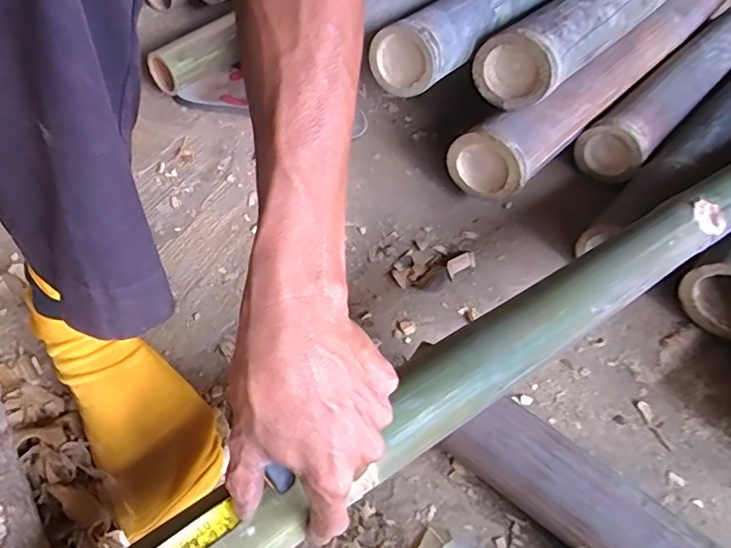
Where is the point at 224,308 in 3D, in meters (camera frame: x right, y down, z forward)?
(-0.130, 0.031, 0.480)

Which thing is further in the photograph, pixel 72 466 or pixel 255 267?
pixel 72 466

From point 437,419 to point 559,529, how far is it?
5.05 inches

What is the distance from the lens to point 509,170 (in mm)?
561

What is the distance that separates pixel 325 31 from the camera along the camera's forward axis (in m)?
0.246

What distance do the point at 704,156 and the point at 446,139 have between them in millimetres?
252

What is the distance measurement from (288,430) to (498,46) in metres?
0.452

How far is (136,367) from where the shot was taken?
0.380 m

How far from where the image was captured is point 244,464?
0.857 ft

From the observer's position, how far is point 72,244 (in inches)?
8.13

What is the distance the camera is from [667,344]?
543 millimetres

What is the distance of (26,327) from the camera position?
42.6 centimetres

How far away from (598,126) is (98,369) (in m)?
0.559

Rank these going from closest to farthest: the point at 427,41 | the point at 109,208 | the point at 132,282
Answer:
the point at 109,208 < the point at 132,282 < the point at 427,41

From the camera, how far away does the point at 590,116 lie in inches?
25.07

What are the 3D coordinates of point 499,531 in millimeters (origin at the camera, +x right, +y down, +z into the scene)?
(93, 187, 426)

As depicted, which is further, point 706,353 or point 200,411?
point 706,353

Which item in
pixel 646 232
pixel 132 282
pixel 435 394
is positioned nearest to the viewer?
pixel 132 282

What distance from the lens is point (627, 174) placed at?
2.042 ft

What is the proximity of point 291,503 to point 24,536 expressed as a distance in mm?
161

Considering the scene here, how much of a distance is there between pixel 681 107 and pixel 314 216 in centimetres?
55.0

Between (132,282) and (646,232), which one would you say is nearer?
(132,282)

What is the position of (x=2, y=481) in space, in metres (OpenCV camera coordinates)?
(-0.224, 0.128, 0.311)
